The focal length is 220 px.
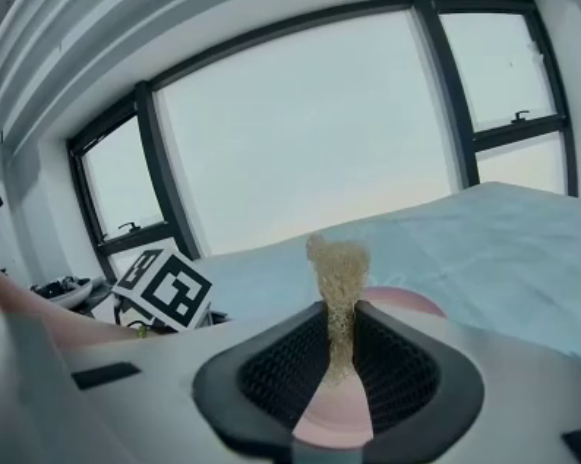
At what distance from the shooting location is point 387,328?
0.263 feet

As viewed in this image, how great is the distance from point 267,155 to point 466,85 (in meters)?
1.200

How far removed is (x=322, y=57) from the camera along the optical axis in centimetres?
93.3

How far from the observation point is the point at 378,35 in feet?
2.720

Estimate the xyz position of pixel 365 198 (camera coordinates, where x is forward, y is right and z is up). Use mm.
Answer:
(1142, 403, 179)

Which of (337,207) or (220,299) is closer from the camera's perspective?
(220,299)

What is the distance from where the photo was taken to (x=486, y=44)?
657mm

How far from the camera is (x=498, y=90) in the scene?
2.426 ft

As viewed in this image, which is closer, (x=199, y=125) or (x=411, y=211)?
(x=411, y=211)

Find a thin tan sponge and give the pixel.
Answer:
(338,275)

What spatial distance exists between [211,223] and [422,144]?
131.3 cm

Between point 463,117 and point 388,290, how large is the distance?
109.7cm

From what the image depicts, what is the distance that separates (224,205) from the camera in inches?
51.39

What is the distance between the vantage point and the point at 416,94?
89.8cm

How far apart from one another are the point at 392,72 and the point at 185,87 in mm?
1203

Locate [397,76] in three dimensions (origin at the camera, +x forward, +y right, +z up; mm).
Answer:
(888, 538, 818)

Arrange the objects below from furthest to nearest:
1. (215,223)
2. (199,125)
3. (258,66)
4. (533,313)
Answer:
1. (215,223)
2. (199,125)
3. (258,66)
4. (533,313)

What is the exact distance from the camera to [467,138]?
2.753ft
